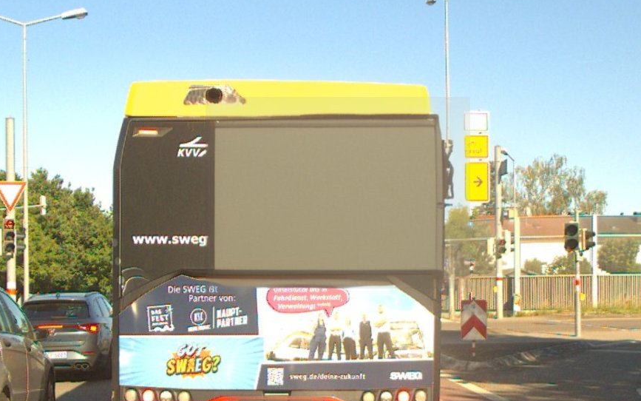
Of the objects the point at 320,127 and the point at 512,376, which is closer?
the point at 320,127

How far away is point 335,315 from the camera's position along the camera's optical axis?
904cm

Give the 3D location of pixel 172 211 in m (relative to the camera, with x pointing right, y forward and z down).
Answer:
(-1.13, 9.06, 0.08)

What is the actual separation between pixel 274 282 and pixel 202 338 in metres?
0.68

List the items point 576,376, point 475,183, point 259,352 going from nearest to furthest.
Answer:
point 259,352
point 576,376
point 475,183

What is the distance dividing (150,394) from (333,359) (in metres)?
1.41

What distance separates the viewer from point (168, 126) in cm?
899

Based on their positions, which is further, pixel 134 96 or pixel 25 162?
pixel 25 162

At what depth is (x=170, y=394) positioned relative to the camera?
8.93 metres

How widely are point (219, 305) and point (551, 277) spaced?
192 feet

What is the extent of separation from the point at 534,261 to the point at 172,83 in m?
58.5

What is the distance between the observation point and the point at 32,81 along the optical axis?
2970 cm

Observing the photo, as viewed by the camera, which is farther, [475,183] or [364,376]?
[475,183]

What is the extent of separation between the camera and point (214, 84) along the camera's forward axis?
9203mm

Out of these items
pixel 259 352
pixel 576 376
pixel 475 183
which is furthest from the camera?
pixel 475 183

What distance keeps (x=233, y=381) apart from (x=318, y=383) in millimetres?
645

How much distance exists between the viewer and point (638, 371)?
21.7m

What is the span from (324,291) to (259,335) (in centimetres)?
59

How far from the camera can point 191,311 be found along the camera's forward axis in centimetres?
899

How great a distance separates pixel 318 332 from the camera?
9.02 meters

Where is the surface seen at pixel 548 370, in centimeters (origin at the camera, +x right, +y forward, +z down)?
(425, 2216, 300)

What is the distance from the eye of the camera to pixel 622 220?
6598cm

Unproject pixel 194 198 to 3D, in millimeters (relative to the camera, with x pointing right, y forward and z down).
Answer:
(-948, 9003, -16)
